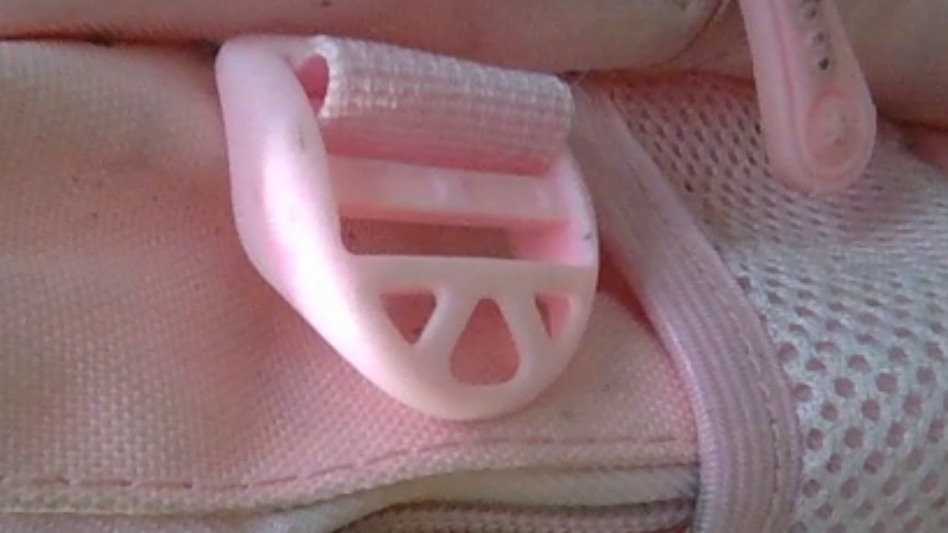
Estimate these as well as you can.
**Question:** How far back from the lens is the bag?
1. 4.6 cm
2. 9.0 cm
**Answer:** 2

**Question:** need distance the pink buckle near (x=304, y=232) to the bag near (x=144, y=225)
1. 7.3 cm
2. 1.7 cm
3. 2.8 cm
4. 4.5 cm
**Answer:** 2

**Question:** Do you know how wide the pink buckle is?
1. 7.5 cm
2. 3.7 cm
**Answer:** 2

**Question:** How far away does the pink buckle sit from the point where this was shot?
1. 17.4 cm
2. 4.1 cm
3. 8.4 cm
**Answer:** 3

